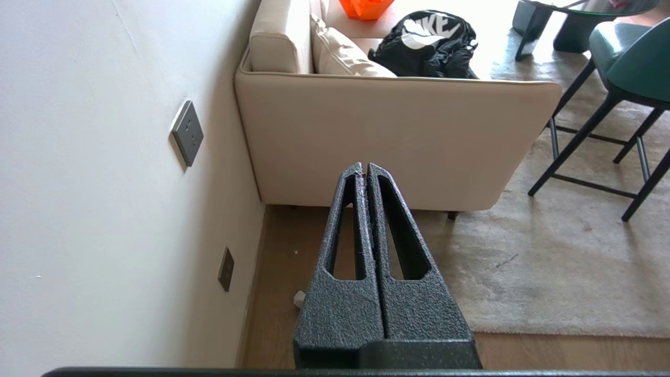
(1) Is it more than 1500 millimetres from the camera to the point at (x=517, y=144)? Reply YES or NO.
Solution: NO
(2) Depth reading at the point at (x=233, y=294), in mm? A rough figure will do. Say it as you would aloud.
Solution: Nine hundred sixteen millimetres
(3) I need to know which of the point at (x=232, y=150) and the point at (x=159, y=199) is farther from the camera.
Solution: The point at (x=232, y=150)
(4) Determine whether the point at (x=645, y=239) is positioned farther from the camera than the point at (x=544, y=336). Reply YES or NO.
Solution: YES
